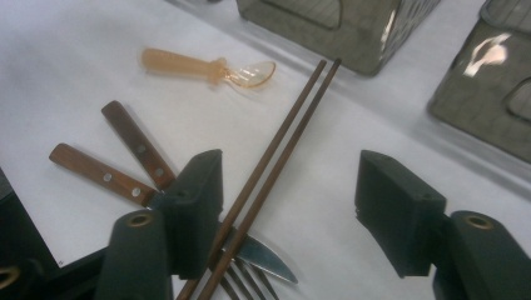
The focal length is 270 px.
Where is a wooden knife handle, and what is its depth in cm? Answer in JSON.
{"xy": [67, 156], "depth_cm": 20.6}
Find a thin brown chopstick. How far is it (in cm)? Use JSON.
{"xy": [223, 263], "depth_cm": 15.9}
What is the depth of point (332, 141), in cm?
19.5
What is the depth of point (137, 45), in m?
0.27
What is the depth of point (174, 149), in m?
0.21
